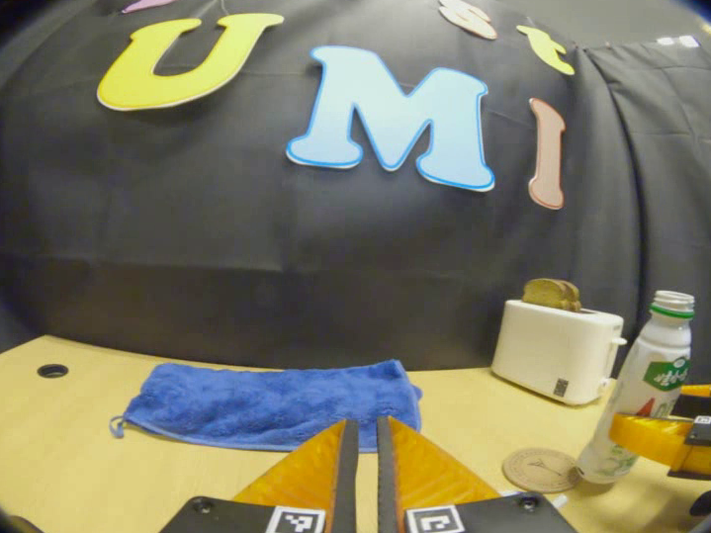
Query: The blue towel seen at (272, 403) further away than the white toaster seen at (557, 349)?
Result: no
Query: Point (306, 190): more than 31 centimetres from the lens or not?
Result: yes
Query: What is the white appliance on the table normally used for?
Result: It is normally used for toasting slices of bread.
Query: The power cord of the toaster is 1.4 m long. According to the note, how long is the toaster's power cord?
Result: 1.4 m
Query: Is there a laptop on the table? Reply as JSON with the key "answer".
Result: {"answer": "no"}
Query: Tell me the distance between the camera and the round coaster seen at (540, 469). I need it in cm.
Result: 23.3
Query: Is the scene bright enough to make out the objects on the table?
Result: Yes, the table is well lit and its objects are easy to make out.
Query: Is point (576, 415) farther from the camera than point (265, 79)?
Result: no
